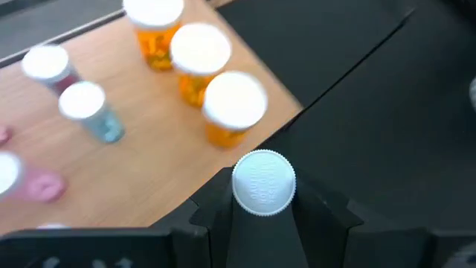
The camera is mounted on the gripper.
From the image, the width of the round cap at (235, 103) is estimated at 4.4 centimetres.
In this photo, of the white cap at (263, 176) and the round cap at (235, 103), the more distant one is the round cap.
